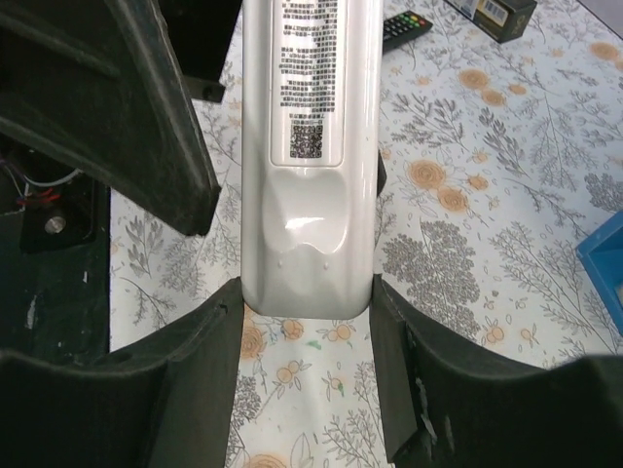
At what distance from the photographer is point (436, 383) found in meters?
0.065

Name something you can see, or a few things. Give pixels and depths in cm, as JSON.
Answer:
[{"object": "remote control", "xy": [310, 146], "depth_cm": 12.8}]

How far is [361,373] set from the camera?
310 mm

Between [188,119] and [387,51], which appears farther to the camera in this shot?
[387,51]

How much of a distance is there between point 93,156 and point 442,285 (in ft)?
1.042

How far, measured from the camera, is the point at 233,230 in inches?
15.01

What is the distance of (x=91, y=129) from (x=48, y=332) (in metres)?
0.324

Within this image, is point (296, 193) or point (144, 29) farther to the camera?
point (296, 193)

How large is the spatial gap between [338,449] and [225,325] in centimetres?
22.8

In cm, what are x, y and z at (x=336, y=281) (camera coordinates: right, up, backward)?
(0.8, -1.5, -13.2)

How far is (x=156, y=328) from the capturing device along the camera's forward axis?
0.331 metres

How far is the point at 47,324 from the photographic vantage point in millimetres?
336

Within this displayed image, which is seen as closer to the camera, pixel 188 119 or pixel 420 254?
pixel 188 119

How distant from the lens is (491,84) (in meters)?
0.490

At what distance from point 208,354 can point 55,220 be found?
1.255 ft

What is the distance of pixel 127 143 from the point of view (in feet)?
0.268

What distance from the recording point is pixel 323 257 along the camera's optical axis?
131mm

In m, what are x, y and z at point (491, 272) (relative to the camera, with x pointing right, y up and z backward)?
(0.167, -0.032, -0.355)
